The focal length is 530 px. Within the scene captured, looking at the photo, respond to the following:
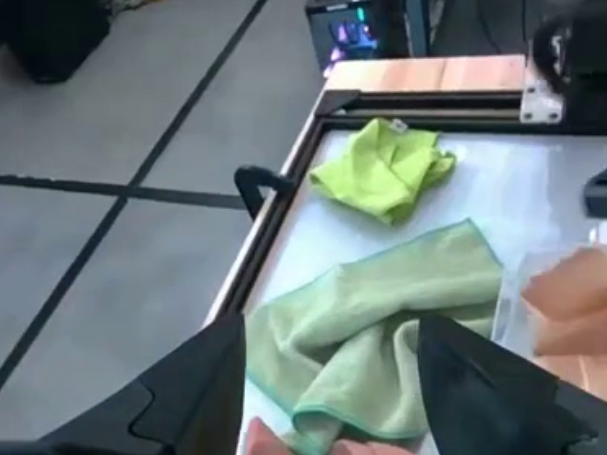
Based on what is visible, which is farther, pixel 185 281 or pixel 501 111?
pixel 185 281

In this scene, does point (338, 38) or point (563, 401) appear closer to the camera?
point (563, 401)

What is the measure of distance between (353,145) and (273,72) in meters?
2.159

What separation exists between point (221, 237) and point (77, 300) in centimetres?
62.3

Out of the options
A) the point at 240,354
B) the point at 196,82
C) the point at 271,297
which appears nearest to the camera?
the point at 240,354

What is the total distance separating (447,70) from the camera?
0.852 meters

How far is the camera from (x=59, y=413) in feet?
5.631

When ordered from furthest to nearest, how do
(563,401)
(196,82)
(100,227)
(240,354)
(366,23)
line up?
1. (196,82)
2. (100,227)
3. (366,23)
4. (240,354)
5. (563,401)

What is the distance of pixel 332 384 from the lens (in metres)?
0.492

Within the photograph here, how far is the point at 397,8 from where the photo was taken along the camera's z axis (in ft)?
6.757

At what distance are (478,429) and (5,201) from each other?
2994 millimetres

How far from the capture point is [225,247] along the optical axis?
6.643 ft

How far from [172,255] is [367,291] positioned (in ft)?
5.299

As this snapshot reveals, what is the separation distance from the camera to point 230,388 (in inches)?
3.40

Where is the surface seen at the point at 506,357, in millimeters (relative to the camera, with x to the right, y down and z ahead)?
(32, 21, 83)

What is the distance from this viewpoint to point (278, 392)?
1.847 ft

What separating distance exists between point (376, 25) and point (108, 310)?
4.724 feet

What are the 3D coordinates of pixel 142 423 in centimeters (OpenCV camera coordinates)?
(-1.9, 2.3, 6.0)

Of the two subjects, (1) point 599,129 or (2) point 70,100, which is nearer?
(1) point 599,129

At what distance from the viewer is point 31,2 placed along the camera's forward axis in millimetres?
3105

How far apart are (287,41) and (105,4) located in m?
1.900

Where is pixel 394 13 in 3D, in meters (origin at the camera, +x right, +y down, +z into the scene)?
(0.341, -0.808, 2.035)

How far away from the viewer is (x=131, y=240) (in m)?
2.201
